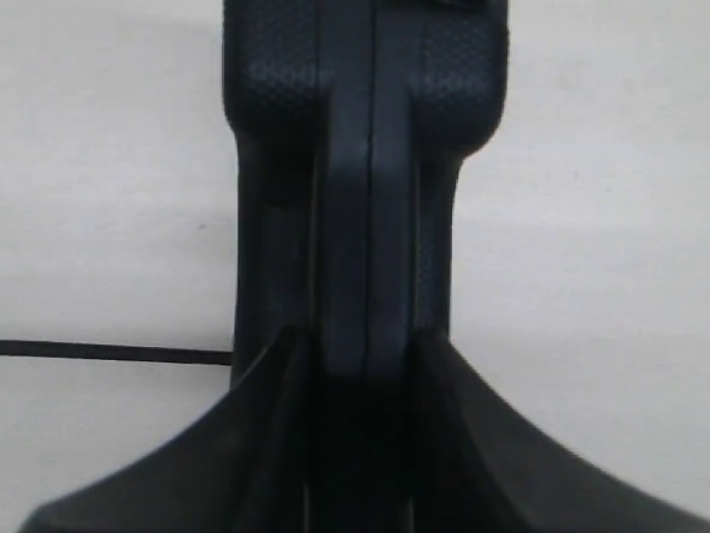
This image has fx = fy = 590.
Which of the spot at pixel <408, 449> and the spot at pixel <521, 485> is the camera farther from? The spot at pixel <408, 449>
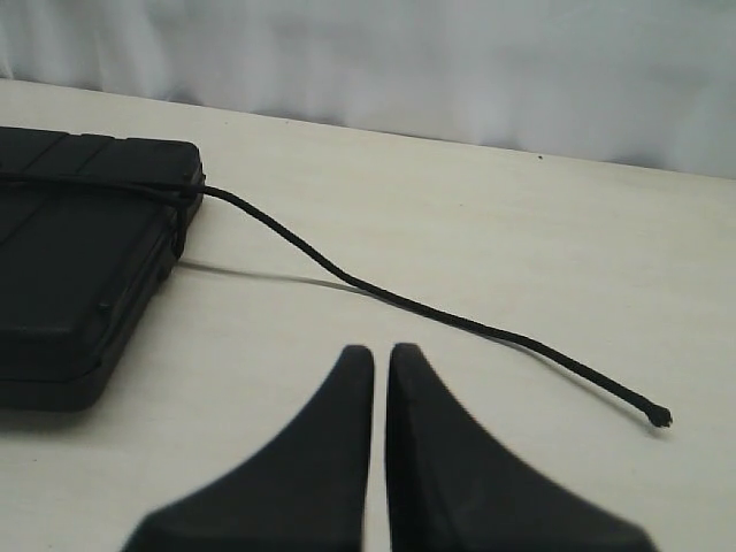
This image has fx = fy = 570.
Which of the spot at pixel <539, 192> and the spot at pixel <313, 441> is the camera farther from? The spot at pixel <539, 192>
